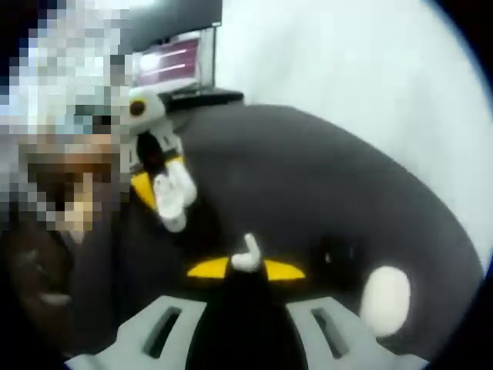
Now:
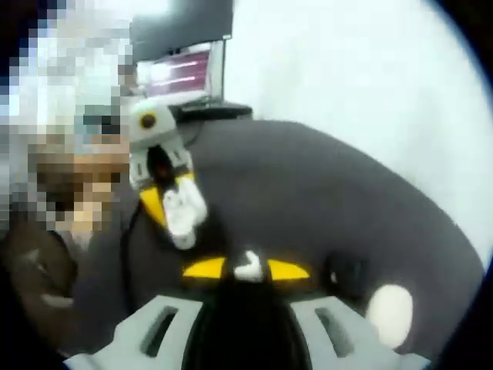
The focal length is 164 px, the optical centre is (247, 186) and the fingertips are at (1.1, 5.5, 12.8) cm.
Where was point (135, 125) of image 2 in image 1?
[125, 113]
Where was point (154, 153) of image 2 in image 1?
[144, 140]
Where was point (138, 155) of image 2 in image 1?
[128, 143]
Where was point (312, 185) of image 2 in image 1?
[304, 167]
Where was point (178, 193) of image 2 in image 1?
[168, 177]
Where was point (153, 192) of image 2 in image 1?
[144, 177]
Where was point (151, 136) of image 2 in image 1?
[140, 123]
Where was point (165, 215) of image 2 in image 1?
[155, 199]
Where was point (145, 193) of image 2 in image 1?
[135, 179]
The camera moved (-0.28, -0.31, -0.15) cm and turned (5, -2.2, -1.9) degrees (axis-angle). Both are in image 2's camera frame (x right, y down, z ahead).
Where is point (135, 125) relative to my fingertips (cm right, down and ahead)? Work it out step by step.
Same point in image 1: (125, 113)
Lens distortion: too large to triangulate
Depth ≈ 17.1 cm
Right of the camera ≈ -14.9 cm
Down from the camera ≈ -8.2 cm
From the fingertips = (right, down, depth) - fingertips = (-14.9, -8.2, 17.1) - (1.1, 5.5, 12.8) = (-16.0, -13.7, 4.3) cm
Is that point where the fingertips would close? no
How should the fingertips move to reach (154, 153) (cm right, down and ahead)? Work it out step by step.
Same point in image 1: (144, 140)
Lens distortion: too large to triangulate
Depth ≈ 21.3 cm
Right of the camera ≈ -13.9 cm
Down from the camera ≈ -5.0 cm
From the fingertips = (right, down, depth) - fingertips = (-13.9, -5.0, 21.3) - (1.1, 5.5, 12.8) = (-15.0, -10.5, 8.5) cm
Is that point where the fingertips would close? no
